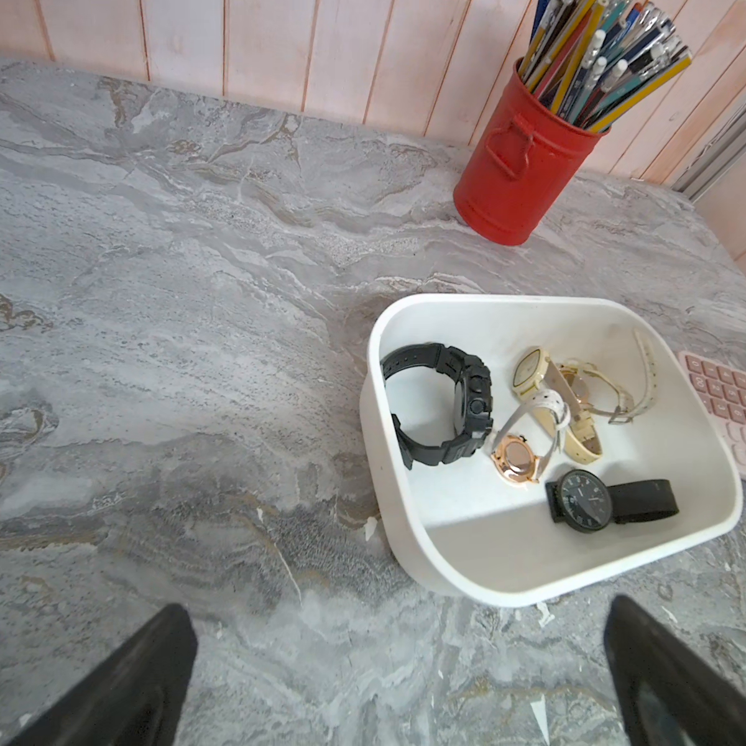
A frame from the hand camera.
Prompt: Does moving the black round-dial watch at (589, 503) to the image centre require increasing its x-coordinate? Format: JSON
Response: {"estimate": "no"}

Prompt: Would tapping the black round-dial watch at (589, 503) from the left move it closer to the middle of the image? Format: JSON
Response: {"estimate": "no"}

